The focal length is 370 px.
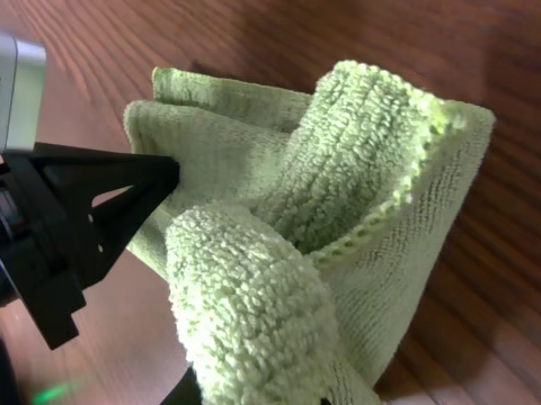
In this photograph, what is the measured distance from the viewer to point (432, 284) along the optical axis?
139 millimetres

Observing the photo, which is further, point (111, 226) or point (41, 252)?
point (111, 226)

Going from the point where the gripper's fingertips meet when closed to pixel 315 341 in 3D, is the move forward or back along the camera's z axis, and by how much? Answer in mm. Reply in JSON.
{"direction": "back", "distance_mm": 28}

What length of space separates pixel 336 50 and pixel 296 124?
0.035 metres

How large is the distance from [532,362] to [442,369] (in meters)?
0.028

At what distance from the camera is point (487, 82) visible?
127mm

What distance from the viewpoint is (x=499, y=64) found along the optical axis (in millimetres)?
125

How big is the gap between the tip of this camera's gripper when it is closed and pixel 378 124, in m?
0.069

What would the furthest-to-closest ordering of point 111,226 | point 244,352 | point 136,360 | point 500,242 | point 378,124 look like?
point 136,360
point 111,226
point 500,242
point 378,124
point 244,352

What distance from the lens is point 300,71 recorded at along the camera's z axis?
0.170m

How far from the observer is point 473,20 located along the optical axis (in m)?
0.129

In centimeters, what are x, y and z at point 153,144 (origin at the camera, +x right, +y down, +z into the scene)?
(-7.0, -3.5, 21.5)

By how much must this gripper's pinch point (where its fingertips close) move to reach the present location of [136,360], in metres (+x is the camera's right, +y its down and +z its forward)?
(-0.090, 0.082, 0.166)

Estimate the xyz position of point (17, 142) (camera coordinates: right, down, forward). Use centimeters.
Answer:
(-9.8, -2.3, 13.3)

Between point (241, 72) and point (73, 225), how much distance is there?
0.372ft

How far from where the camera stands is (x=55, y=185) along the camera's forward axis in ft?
0.512

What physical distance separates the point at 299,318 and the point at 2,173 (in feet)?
0.492

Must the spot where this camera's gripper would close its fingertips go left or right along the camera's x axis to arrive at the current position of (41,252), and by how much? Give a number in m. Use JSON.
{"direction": "left", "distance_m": 0.083}

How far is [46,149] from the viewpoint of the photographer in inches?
6.79

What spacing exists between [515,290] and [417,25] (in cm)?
9.9

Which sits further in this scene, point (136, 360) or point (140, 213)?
point (136, 360)

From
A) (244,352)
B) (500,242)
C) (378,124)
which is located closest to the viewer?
(244,352)

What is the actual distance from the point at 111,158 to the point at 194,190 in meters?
0.048

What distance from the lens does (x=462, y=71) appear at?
131 millimetres

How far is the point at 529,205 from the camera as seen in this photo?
0.398 feet

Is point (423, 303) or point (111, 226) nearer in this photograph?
point (423, 303)

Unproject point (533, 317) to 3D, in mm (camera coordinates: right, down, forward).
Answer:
(83, 37, 122)
